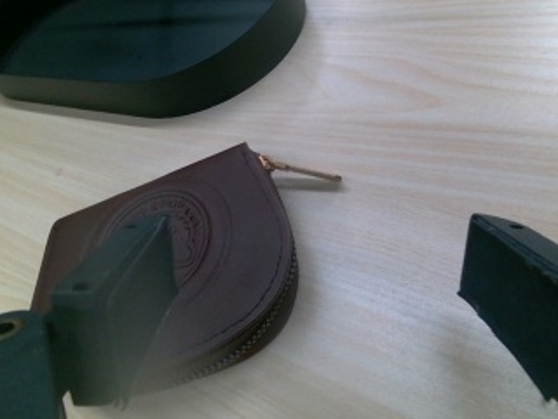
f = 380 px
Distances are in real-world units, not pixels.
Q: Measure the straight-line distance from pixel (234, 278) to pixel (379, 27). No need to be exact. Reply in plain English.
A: It's about 17 cm.
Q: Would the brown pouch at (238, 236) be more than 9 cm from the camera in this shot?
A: yes
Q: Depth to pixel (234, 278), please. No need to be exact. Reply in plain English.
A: The camera is 13 cm from pixel (234, 278).
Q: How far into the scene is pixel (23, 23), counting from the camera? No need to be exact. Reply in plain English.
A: 36 cm.
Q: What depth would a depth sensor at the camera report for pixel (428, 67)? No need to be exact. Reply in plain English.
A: 19 cm from the camera.
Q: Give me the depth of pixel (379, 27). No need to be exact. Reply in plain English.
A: 22 cm.
